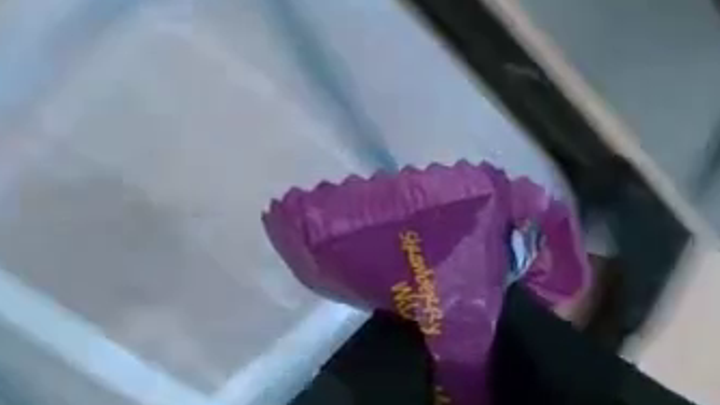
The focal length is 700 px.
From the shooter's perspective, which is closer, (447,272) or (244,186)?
(447,272)

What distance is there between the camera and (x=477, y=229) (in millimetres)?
88

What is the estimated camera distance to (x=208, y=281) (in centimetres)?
24.7

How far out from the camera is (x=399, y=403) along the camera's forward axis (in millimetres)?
67

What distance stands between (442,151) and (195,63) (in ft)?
0.33

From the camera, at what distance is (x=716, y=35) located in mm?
1201

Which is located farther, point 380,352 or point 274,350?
point 274,350

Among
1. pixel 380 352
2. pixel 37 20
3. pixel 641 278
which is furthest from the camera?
pixel 641 278

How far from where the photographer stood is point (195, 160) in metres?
0.24

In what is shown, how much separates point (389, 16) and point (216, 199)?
9.4 centimetres

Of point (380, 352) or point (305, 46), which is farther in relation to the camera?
point (305, 46)

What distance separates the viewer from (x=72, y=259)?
0.747 feet

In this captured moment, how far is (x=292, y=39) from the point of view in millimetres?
253

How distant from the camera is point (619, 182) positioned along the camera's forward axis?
31.0cm

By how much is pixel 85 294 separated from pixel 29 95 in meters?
0.07

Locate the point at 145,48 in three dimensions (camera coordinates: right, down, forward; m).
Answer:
(-0.070, -0.051, 0.233)

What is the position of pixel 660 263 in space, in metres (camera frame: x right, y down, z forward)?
(0.138, 0.028, 0.315)

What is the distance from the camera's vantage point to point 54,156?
224mm

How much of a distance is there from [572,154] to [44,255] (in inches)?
8.26

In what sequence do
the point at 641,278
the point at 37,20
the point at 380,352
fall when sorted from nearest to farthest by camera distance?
the point at 380,352 → the point at 37,20 → the point at 641,278

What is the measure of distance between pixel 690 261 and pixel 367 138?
0.559 ft

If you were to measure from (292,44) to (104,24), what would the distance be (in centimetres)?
6.3

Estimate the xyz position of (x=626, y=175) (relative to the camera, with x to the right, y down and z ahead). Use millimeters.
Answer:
(121, -12, 311)
